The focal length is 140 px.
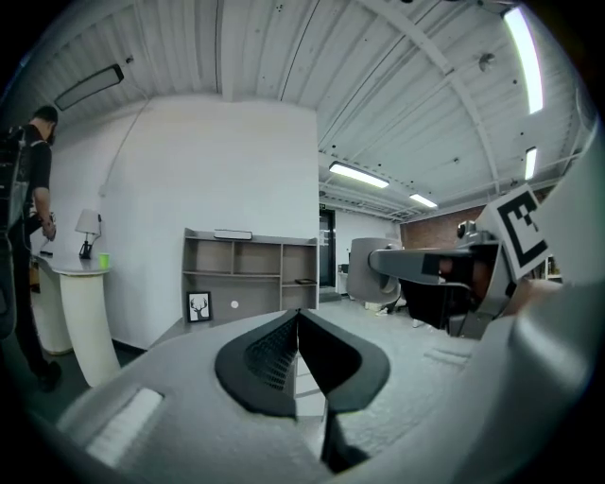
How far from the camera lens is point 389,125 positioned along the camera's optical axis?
1486 mm

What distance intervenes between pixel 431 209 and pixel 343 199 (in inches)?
127.35

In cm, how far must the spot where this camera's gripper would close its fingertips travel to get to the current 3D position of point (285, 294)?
96.1

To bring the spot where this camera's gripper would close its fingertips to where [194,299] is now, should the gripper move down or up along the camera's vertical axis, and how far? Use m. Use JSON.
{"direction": "down", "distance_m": 0.327}

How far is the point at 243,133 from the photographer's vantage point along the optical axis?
3.471 feet

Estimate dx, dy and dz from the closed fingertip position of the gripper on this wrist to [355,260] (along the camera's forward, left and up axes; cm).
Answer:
(7.4, -6.5, 2.6)

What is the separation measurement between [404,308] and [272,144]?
3.822 m

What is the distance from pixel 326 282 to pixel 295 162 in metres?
3.296

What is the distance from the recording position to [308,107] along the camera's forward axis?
1364 millimetres

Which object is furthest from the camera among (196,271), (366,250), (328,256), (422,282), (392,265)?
(328,256)

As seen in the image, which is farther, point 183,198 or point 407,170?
point 407,170

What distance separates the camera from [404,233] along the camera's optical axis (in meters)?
4.831

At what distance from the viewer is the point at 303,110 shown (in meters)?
1.330

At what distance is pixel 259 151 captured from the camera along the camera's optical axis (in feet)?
3.567

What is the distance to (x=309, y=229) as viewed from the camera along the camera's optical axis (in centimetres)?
114.2

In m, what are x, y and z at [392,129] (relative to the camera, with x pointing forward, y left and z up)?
(1.554, -1.322, 1.600)

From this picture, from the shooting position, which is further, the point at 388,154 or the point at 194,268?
the point at 388,154

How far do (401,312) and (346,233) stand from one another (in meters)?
2.568

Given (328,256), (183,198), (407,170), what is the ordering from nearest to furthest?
1. (183,198)
2. (407,170)
3. (328,256)

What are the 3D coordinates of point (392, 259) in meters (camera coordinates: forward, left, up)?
(0.131, -0.093, -0.020)

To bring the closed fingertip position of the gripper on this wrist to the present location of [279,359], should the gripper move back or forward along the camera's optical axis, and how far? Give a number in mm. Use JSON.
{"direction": "back", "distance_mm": 34}

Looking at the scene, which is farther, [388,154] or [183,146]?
[388,154]

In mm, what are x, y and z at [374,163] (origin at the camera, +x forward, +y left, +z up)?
(2353, -1393, 1469)

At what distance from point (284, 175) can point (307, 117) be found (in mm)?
898

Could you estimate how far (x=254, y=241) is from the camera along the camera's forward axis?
0.875 m

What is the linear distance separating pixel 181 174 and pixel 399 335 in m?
3.231

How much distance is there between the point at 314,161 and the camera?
1.257 metres
